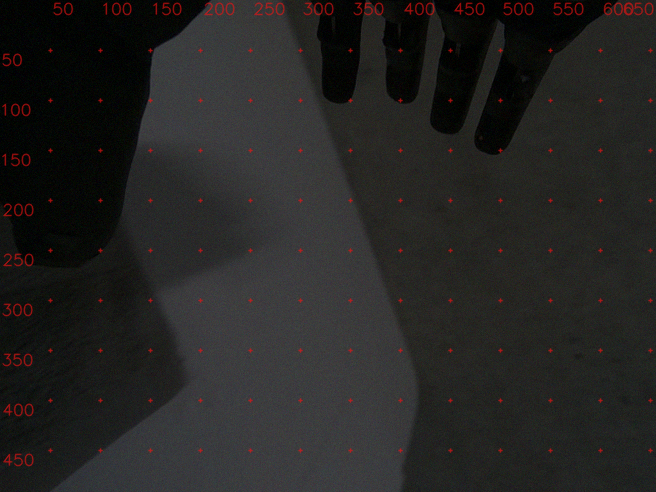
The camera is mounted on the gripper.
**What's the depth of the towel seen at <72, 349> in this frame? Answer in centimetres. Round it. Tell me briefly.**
Roughly 16 centimeters from the viewpoint.

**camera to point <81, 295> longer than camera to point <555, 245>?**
No.

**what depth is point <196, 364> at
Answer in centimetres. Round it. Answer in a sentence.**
That's 21 centimeters.

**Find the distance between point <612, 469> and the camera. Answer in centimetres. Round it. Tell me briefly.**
About 52 centimeters.

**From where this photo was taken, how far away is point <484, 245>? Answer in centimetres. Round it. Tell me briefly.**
51 centimeters or so.

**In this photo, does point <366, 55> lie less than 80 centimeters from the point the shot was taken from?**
Yes.

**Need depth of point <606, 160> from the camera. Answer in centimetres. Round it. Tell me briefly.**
Estimated at 45 centimeters.

